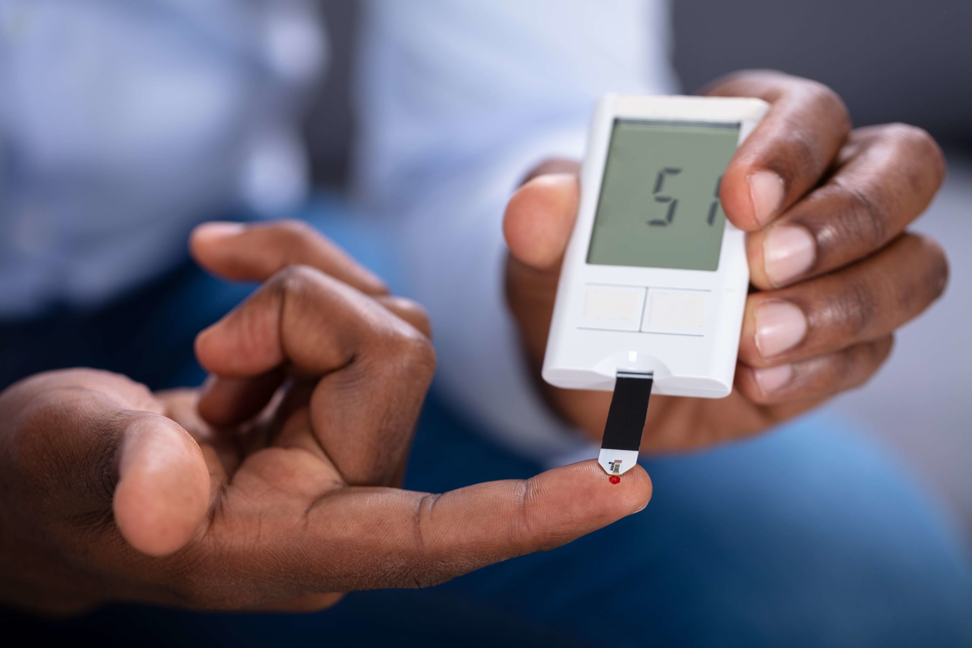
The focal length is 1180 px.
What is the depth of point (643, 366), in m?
0.321
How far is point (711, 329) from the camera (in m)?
0.321
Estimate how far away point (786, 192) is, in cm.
32.9
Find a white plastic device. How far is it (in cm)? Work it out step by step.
Pixel: (653, 249)
Opposite edges: (636, 372), (677, 98)
Apparent size = sqrt((677 - 636)**2 + (372 - 98)**2) = 277 px
Real size ~ 8.0 cm
Distance = focal length * real size / apparent size = 1180 * 8.0 / 277 = 34.1 cm
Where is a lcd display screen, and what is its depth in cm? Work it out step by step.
Pixel: (663, 195)
Opposite edges: (634, 265), (694, 122)
Apparent size = sqrt((694 - 634)**2 + (265 - 122)**2) = 155 px
Real size ~ 4.6 cm
Distance = focal length * real size / apparent size = 1180 * 4.6 / 155 = 35.0 cm
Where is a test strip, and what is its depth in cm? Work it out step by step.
Pixel: (625, 423)
Opposite edges: (613, 474), (637, 373)
Apparent size = sqrt((637 - 613)**2 + (474 - 373)**2) = 104 px
Real size ~ 2.6 cm
Distance = focal length * real size / apparent size = 1180 * 2.6 / 104 = 29.5 cm
